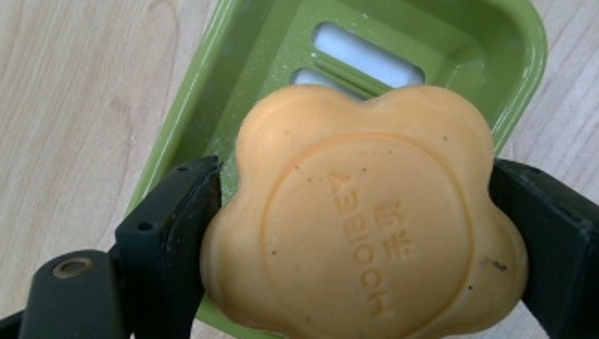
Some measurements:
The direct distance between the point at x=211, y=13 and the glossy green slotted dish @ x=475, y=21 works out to 9.2 centimeters.
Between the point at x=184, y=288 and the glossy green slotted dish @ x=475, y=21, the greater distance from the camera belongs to the glossy green slotted dish @ x=475, y=21.
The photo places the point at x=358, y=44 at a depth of 13.8 centimeters.
